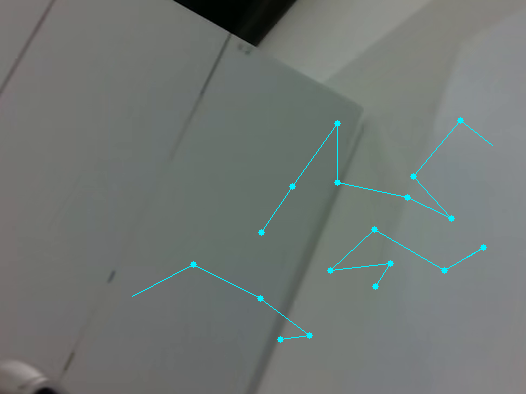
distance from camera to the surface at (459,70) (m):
1.05
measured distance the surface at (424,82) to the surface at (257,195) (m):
0.38
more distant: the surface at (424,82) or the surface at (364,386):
surface at (424,82)
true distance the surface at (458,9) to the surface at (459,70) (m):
0.17
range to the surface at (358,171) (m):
1.25
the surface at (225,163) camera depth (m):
1.28
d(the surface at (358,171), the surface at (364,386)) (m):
0.47
